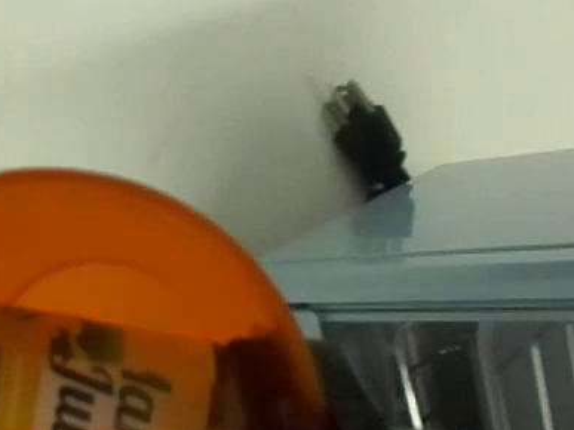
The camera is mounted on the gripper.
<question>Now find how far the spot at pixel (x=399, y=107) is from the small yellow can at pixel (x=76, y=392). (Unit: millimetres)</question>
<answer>Approx. 451 mm</answer>
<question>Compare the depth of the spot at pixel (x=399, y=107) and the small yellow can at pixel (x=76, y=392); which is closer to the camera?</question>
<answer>The small yellow can at pixel (x=76, y=392)</answer>
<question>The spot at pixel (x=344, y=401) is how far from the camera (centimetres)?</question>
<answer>Approx. 15.0 cm</answer>
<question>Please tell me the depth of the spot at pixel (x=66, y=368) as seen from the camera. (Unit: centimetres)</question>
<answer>Approx. 16.2 cm</answer>
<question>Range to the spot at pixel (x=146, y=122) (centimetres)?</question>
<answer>Approx. 43.5 cm</answer>
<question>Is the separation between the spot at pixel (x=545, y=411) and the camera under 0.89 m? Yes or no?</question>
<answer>Yes</answer>
